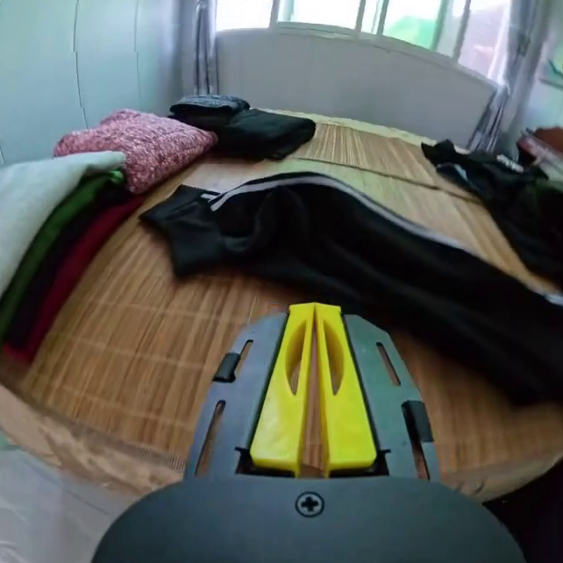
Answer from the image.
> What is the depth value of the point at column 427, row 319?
About 11.6 inches.
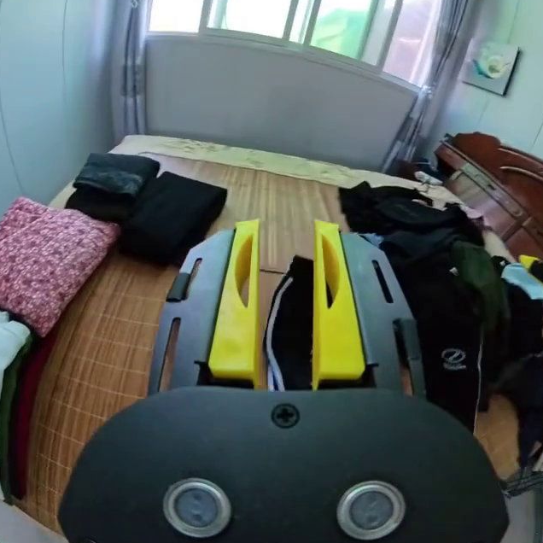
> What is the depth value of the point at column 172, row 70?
About 59.8 inches.
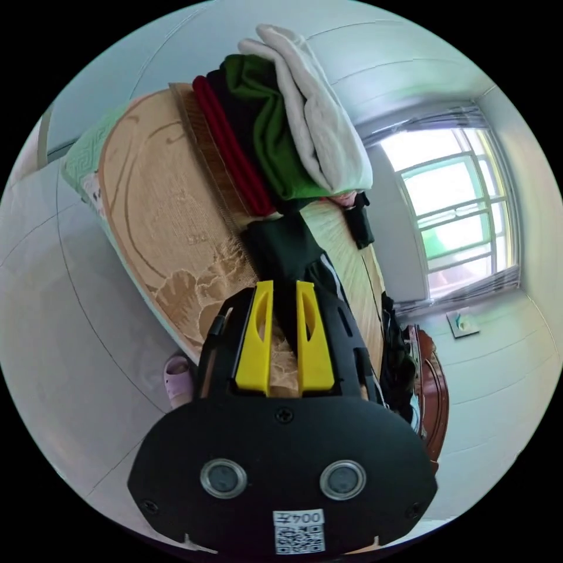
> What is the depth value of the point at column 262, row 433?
About 1.6 inches.
